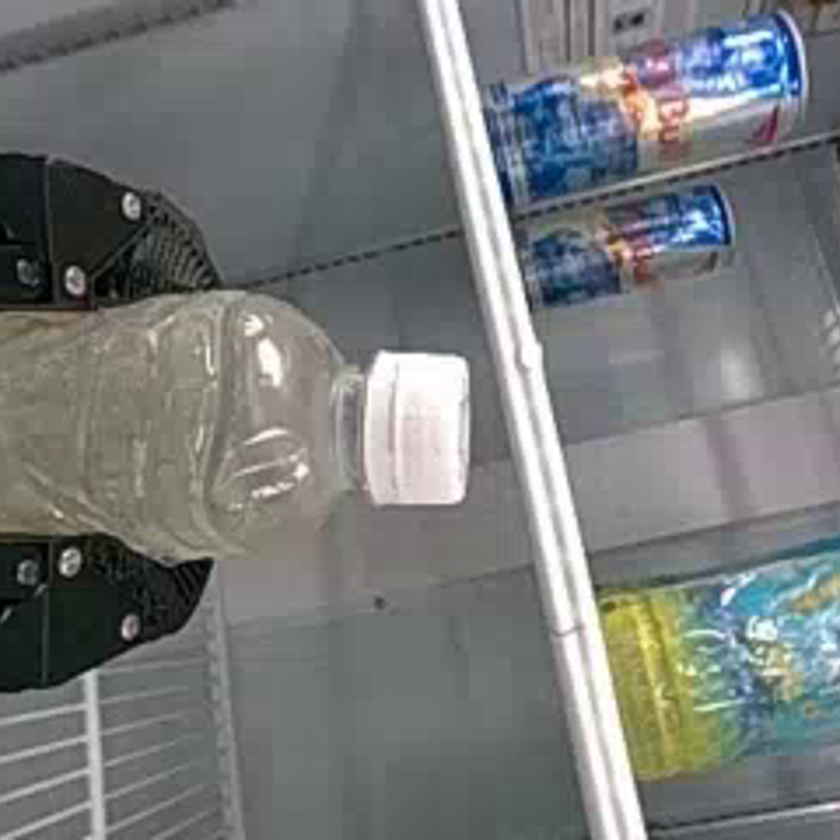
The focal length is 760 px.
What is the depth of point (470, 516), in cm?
58.6
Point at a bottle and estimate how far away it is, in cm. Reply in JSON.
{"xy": [134, 421], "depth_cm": 13.0}
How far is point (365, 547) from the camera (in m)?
0.593
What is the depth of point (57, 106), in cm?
41.2
